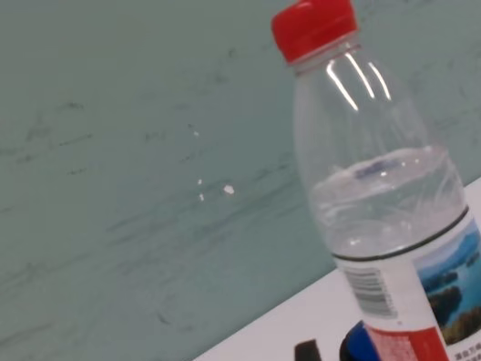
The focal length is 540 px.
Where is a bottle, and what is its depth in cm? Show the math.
Location: (394, 218)
Edges: (313, 216), (454, 166)
Size in the image = √((454 - 313)² + (216 - 166)²) = 150 px
Real size ≈ 6.2 cm
Distance = focal length · real size / size in the image = 540 · 6.2 / 150 = 22.3 cm
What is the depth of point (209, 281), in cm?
50.3
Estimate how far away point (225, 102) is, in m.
0.494
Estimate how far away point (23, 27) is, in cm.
41.5
